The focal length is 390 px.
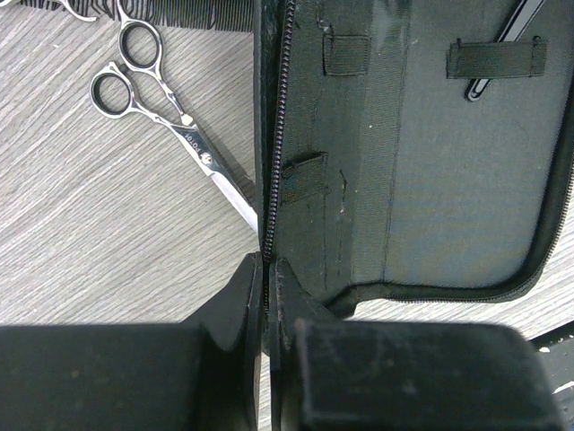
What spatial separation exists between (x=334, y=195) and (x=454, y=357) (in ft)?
0.53

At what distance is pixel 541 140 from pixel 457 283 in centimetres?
8.7

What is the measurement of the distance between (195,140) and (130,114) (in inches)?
1.68

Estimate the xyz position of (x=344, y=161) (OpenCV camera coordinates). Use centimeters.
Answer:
(2.8, -2.7, 19.2)

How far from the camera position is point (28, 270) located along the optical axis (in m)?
0.25

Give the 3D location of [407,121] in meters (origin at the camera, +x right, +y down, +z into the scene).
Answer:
(0.061, -0.048, 0.200)

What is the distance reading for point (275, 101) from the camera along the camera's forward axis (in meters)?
0.12

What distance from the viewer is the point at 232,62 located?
8.07 inches

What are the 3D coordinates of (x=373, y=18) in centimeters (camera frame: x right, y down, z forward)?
(4.0, -9.2, 18.2)

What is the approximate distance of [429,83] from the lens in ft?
0.64

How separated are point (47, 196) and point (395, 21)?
0.719ft

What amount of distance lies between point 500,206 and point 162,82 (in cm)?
19.3

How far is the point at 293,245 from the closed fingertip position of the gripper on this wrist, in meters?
0.03

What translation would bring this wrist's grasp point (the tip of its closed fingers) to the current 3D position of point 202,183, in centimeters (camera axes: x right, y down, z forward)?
(-4.0, -3.7, 7.5)

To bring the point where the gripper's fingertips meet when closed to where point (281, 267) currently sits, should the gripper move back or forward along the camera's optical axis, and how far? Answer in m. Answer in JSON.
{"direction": "back", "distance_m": 0.021}

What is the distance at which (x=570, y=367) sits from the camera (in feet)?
0.79

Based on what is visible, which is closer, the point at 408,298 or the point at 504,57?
the point at 504,57

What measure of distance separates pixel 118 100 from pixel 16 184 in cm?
8.8

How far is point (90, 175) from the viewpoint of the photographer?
8.91 inches

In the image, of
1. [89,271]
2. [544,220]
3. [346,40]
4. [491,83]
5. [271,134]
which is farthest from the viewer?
[89,271]

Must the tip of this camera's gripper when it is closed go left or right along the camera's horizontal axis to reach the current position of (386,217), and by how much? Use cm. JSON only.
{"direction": "right", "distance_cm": 6.4}

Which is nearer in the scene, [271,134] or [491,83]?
[271,134]

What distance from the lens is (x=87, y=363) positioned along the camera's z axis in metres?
0.03

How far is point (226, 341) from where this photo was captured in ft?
0.22

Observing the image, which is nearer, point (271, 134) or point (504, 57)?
point (271, 134)

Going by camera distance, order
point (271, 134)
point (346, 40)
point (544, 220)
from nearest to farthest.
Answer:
point (271, 134) → point (346, 40) → point (544, 220)

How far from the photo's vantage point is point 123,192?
0.23 m
